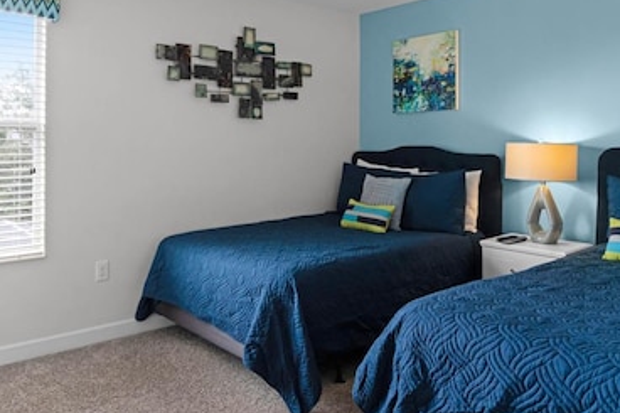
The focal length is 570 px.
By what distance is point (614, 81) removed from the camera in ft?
10.7

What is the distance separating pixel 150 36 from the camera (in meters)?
3.48

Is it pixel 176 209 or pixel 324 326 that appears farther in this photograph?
pixel 176 209

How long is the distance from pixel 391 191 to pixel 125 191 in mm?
1712

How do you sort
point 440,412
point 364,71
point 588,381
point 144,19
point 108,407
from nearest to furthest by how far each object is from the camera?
point 588,381, point 440,412, point 108,407, point 144,19, point 364,71

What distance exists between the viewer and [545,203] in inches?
136

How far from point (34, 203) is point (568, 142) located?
3176 millimetres

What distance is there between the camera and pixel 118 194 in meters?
3.46

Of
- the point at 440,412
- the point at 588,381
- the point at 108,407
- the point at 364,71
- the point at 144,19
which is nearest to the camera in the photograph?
the point at 588,381

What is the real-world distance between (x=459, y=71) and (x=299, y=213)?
1.60 m

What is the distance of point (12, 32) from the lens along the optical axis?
117 inches

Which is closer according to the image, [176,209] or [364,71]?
[176,209]

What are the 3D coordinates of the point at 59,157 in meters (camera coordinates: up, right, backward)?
(0.28, -1.44, -3.19)

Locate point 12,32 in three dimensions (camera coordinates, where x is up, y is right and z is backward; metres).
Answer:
(0.96, -1.64, -2.98)

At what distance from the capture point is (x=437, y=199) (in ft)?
12.1

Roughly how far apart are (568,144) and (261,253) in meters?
1.92

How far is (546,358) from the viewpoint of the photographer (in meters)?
1.72

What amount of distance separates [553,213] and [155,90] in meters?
2.53

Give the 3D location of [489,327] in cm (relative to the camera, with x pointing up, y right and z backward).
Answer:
(-38, 57, -189)

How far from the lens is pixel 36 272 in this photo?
319 centimetres

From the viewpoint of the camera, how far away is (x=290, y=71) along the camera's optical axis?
4248mm

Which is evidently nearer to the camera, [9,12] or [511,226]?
[9,12]

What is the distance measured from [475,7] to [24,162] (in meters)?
3.07
